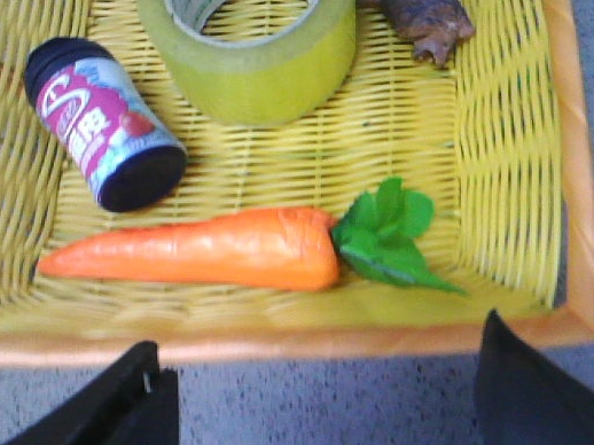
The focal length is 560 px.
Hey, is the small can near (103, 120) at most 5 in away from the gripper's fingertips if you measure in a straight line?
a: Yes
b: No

b

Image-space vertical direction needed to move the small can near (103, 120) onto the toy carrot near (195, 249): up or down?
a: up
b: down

b

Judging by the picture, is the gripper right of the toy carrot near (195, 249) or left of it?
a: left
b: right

b

